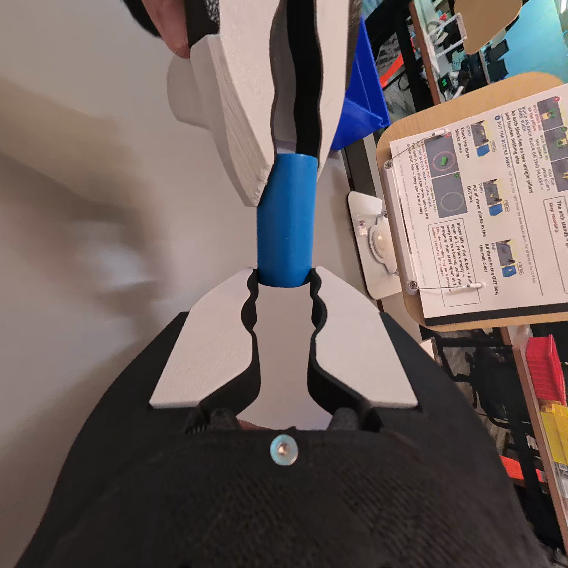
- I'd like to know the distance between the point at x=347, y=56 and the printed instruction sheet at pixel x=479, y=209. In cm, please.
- 34.1 centimetres.
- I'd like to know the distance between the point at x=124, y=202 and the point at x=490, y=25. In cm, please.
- 201.7 centimetres.
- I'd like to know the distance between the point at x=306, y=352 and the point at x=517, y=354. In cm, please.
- 154.6 centimetres.
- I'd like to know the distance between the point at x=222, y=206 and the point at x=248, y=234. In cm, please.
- 4.4 centimetres.
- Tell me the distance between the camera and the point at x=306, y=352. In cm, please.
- 33.5 centimetres.
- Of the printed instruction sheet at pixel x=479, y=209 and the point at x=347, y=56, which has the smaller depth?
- The point at x=347, y=56.
